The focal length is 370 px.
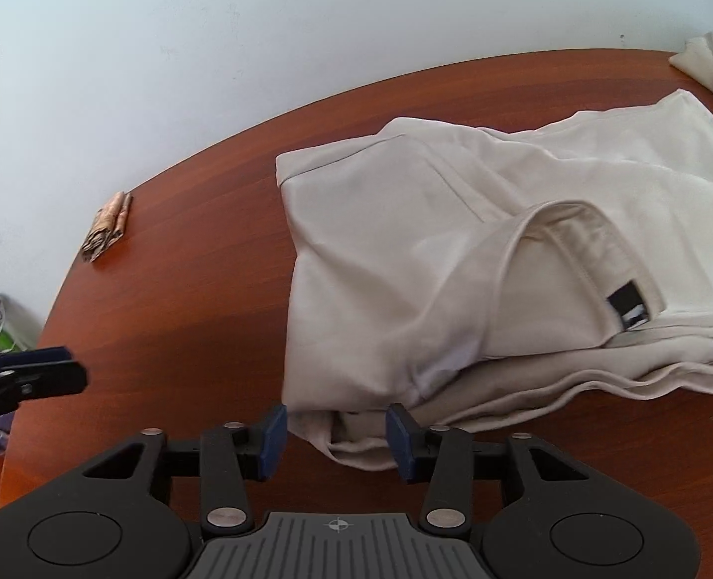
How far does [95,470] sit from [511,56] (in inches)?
22.28

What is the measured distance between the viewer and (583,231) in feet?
0.620

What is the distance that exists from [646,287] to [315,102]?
47.1 centimetres

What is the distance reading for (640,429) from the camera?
142mm

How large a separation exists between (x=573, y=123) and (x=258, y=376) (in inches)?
13.50

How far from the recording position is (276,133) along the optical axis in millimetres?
471

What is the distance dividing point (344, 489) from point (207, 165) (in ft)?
1.594

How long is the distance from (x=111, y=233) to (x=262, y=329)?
0.398 m

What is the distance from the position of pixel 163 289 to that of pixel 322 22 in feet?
1.288

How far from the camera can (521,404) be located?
17.3 cm

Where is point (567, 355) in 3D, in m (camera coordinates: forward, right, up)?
(0.168, 0.110, -0.032)

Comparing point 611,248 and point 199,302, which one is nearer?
point 611,248

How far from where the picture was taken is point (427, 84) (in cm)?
41.4

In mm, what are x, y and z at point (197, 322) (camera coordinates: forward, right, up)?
(308, -141, -28)

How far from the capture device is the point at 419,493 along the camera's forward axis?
170mm

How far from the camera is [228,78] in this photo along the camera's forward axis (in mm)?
457

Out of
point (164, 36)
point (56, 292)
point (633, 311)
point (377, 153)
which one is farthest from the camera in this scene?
point (56, 292)

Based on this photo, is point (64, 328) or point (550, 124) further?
point (64, 328)

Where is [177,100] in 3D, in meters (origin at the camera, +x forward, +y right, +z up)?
(0.474, -0.271, 0.300)

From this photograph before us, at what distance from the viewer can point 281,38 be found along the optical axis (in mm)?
412

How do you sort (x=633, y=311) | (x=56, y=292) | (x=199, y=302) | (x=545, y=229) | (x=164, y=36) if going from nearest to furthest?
(x=633, y=311), (x=545, y=229), (x=199, y=302), (x=164, y=36), (x=56, y=292)

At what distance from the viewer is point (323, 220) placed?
25.6 cm

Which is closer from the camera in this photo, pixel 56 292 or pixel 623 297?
pixel 623 297
